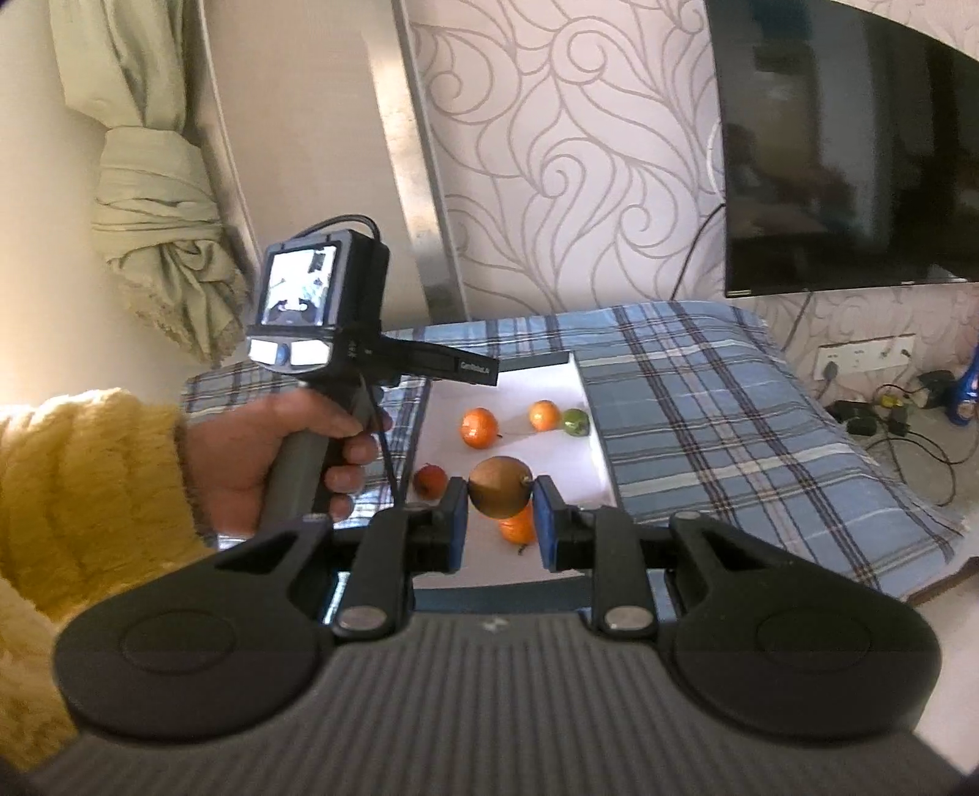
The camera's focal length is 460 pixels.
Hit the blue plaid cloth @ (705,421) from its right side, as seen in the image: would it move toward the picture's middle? Yes
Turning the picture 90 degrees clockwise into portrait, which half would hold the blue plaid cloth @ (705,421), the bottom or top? Bottom
